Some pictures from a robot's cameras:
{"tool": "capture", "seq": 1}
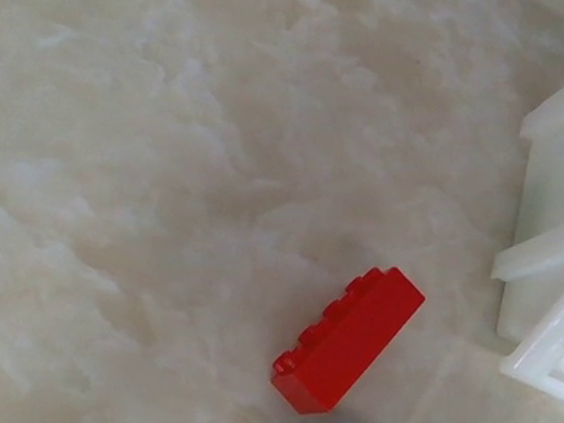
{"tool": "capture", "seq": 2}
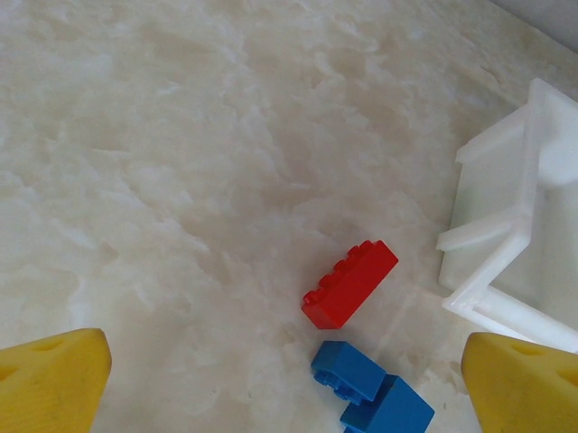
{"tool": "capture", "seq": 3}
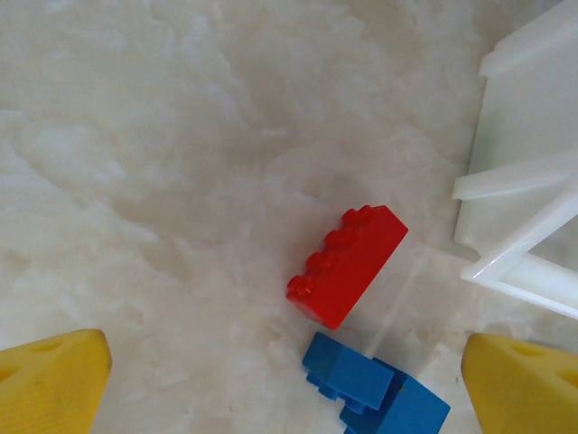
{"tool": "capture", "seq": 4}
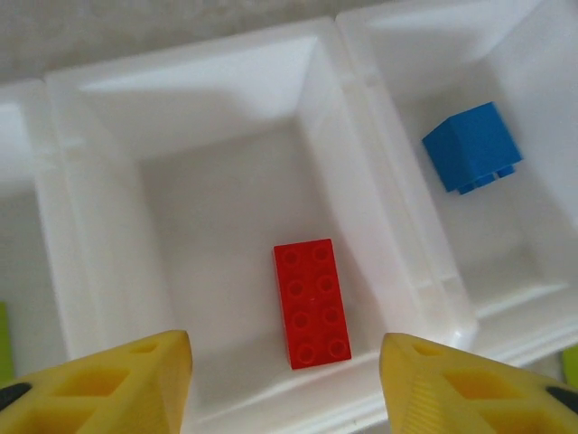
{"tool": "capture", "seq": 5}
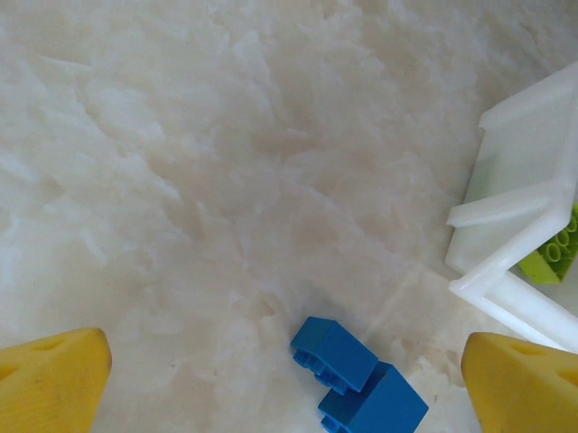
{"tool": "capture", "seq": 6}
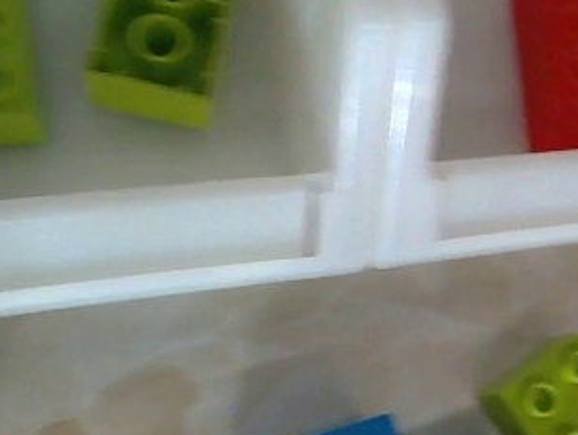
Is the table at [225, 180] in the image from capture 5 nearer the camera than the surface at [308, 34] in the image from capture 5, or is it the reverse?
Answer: the table at [225, 180] in the image from capture 5
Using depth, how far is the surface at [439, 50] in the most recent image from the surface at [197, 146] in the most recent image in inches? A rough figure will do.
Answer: 3 inches
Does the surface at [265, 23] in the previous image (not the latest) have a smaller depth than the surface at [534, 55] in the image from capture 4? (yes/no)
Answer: no
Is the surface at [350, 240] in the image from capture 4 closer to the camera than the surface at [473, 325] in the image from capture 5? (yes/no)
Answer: yes
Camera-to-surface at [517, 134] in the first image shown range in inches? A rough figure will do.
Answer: 13 inches
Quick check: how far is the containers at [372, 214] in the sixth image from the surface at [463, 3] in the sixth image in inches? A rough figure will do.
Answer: 4 inches
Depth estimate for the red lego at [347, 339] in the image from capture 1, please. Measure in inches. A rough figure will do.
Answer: 9 inches
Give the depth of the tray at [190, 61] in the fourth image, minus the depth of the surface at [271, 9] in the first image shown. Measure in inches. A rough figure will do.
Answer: -6 inches
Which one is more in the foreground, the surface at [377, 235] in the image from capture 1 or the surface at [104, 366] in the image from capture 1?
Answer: the surface at [104, 366] in the image from capture 1
